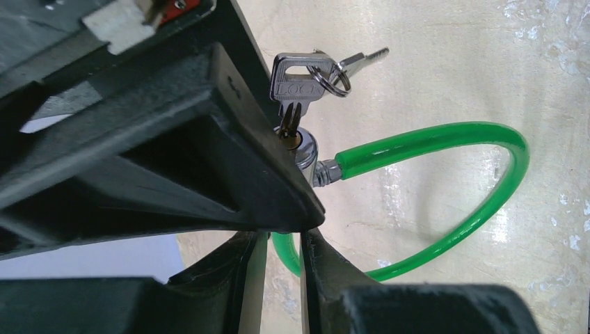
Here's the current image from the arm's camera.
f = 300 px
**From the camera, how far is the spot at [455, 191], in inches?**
approx. 11.3 in

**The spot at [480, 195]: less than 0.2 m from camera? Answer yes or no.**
no

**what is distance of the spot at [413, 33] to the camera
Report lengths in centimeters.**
approx. 27.1 cm

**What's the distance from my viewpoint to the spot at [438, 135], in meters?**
approx. 0.133 m

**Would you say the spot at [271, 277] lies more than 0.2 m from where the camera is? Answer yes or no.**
no

